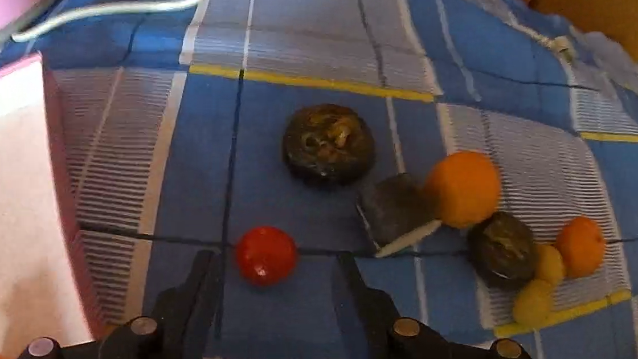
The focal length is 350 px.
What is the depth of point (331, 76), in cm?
22.0
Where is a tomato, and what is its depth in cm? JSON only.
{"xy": [264, 254], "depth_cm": 13.6}
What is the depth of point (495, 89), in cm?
24.1
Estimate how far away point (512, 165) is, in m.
0.203
